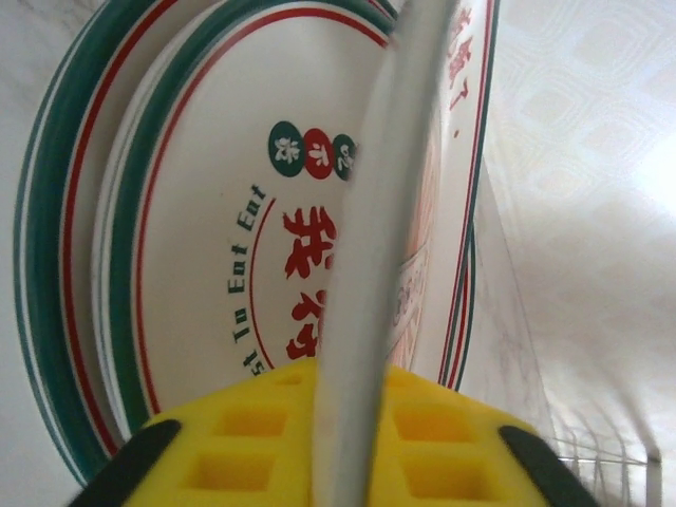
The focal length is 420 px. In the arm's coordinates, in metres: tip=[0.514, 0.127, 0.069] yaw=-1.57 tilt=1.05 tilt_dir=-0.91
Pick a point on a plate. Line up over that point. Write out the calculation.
Plate: at (219, 211)
Going straight down, the gripper lands at: (251, 361)
Gap right in the picture ≈ -0.013 m
Gap up in the picture ≈ 0.040 m
Picture right, in the arm's axes = (cos(yaw), sin(yaw)) = (cos(-1.57), sin(-1.57)) = (0.001, -1.000)
Picture up, in the arm's axes = (-sin(yaw), cos(yaw)) = (1.000, 0.001)
Move = gap right × picture right + gap up × picture up = -0.013 × (0.001, -1.000) + 0.040 × (1.000, 0.001) = (0.040, 0.013) m
Target = tip + move = (0.514, 0.127) + (0.040, 0.013) = (0.554, 0.140) m
Distance to move = √(0.040² + 0.013²) = 0.042 m
Lined up before moving (within 0.02 m)? 0.042 ≥ 0.02, so no
